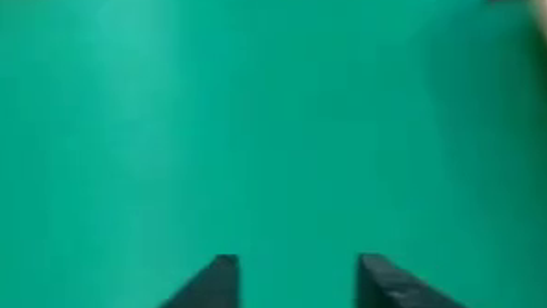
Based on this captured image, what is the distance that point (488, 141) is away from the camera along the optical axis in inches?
12.09

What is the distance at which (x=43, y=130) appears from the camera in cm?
31.1

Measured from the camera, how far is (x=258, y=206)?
11.44 inches

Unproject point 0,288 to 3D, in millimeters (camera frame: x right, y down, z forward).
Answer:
(-125, 61, 272)

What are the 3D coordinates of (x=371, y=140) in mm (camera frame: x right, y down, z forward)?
(49, -7, 308)

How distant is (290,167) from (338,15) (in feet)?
0.33

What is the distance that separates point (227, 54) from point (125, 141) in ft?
0.24

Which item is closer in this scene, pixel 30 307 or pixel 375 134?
pixel 30 307

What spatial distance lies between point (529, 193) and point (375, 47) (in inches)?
4.36

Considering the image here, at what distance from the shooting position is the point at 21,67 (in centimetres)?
33.0

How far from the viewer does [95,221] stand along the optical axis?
0.942 feet

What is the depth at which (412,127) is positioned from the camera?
311mm

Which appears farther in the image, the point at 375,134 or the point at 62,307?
the point at 375,134

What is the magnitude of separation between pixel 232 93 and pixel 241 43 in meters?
0.03

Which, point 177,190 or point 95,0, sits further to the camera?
point 95,0

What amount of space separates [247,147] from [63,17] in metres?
0.14

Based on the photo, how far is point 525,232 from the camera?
28.4 cm

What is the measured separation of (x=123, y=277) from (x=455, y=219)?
0.515ft

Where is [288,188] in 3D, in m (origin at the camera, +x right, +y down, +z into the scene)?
(0.007, 0.017, 0.296)

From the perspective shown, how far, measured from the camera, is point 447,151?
0.30 meters

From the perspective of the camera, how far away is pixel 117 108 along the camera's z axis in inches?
12.50
